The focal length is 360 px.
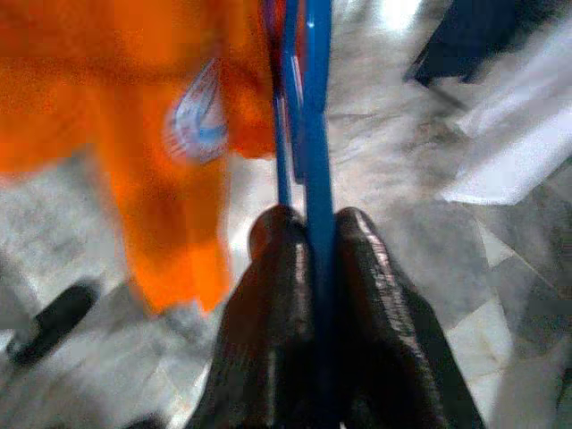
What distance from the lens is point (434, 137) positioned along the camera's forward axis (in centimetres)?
106.8

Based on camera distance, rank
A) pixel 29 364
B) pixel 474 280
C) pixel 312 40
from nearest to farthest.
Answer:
pixel 312 40
pixel 29 364
pixel 474 280

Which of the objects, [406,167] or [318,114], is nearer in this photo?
[318,114]

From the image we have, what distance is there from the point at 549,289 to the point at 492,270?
155 mm

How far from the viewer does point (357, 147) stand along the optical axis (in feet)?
3.283

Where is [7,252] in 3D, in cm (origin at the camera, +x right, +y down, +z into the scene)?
(-56.9, 8.2, 72.8)

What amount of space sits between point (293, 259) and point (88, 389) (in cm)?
75.8

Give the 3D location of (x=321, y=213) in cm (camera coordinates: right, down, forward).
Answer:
(0.7, 0.0, 8.0)

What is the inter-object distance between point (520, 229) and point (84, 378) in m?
1.087

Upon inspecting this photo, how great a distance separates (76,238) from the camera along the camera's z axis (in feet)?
2.512

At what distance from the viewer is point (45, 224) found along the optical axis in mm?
766

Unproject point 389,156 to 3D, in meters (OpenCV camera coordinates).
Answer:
(0.282, -0.153, 1.007)

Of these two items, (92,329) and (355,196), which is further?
(355,196)

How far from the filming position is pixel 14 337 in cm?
64.5

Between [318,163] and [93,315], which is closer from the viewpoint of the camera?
[318,163]

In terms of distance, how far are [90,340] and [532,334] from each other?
985mm

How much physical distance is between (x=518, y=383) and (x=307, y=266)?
995mm

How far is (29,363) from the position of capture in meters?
0.650

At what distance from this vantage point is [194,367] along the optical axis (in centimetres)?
70.0

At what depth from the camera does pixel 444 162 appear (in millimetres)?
1035

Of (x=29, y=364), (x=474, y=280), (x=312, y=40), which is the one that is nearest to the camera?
(x=312, y=40)

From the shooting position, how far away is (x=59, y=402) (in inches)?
25.19

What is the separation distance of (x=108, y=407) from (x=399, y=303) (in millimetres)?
759
